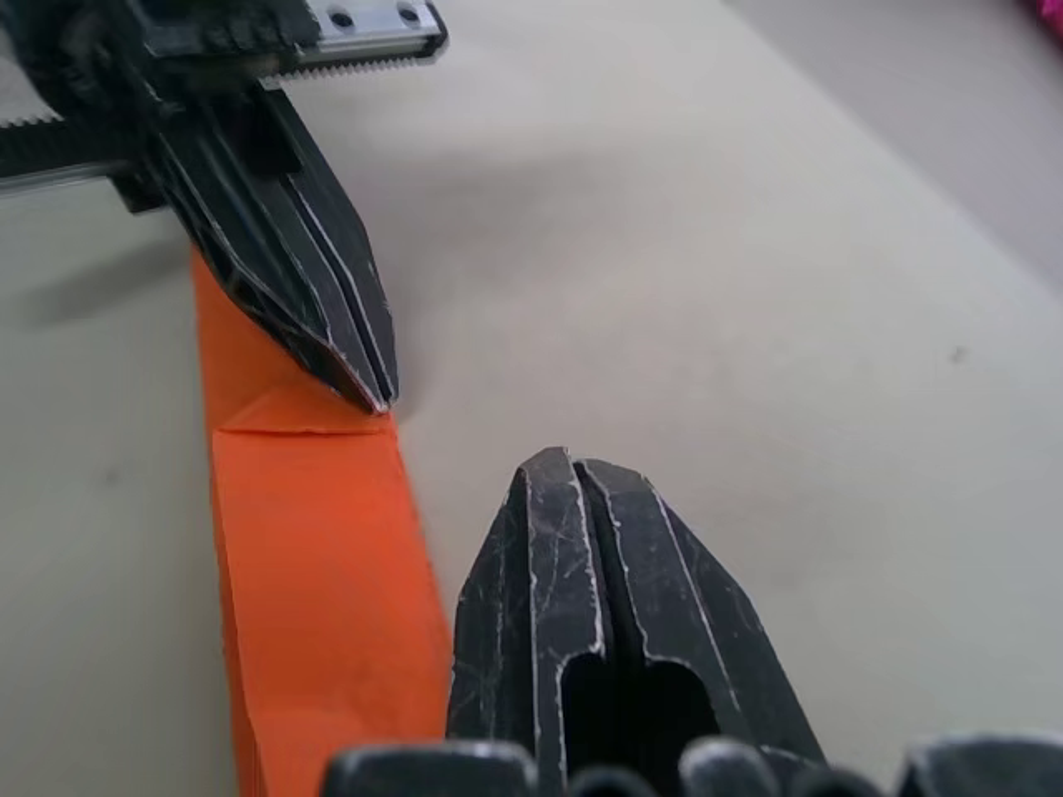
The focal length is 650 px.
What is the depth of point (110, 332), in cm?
14.8
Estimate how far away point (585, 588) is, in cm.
6.5
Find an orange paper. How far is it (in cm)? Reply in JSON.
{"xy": [334, 626], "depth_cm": 10.9}
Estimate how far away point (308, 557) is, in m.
0.115
